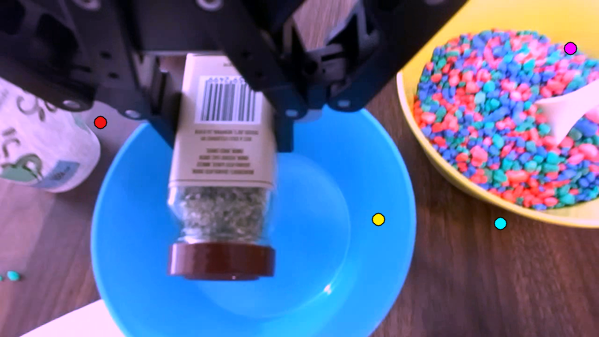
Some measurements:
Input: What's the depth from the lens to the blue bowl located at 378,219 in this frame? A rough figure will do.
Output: 0.21 m.
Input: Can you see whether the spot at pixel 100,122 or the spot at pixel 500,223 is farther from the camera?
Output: The spot at pixel 100,122.
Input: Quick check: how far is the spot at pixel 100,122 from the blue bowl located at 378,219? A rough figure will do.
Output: 0.25 m.
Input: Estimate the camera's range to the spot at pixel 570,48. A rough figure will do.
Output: 0.25 m.
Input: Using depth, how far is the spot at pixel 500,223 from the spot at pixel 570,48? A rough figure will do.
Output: 0.14 m.
